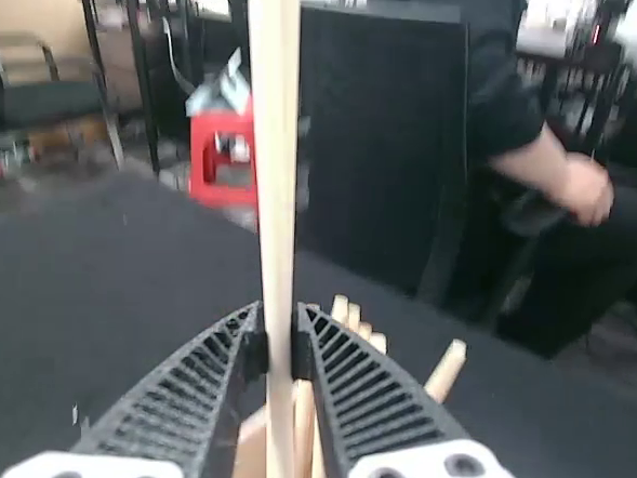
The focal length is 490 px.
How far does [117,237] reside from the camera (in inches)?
20.01

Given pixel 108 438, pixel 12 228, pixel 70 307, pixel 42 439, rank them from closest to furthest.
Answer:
pixel 108 438 → pixel 42 439 → pixel 70 307 → pixel 12 228

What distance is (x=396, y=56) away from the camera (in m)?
0.599

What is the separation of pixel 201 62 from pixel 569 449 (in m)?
1.787

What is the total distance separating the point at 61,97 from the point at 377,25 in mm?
1315

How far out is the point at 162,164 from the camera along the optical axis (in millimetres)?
1890

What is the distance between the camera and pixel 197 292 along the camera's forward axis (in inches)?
17.59

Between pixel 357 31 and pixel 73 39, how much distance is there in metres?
1.559

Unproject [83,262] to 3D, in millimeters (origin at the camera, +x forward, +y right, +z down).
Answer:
(477, -229, 23)

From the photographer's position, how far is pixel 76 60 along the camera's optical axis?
170.0cm

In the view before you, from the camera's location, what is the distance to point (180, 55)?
1786mm

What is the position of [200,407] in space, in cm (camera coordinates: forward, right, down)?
(8.8, -2.1, 3.0)

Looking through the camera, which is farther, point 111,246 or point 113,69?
point 113,69

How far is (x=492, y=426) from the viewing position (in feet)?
1.133

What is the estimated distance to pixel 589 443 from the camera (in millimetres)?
336

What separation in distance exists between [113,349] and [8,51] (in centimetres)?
165.8

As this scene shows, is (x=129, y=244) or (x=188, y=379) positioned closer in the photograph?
(x=188, y=379)
